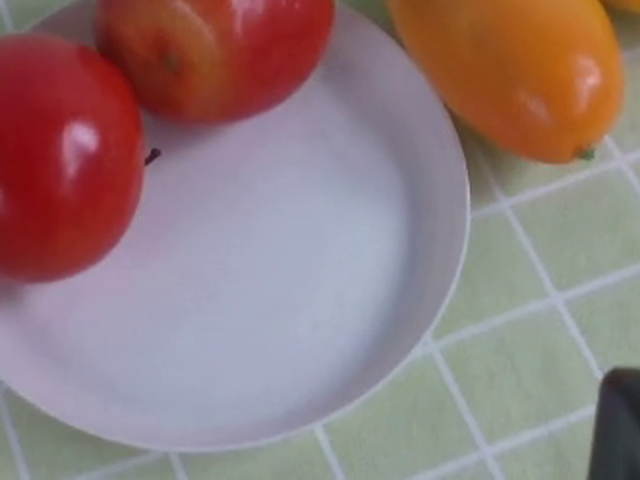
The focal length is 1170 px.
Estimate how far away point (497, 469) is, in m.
0.386
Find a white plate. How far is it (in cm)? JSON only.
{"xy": [283, 266], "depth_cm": 41.8}
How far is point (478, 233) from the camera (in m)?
0.423
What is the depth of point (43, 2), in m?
0.473
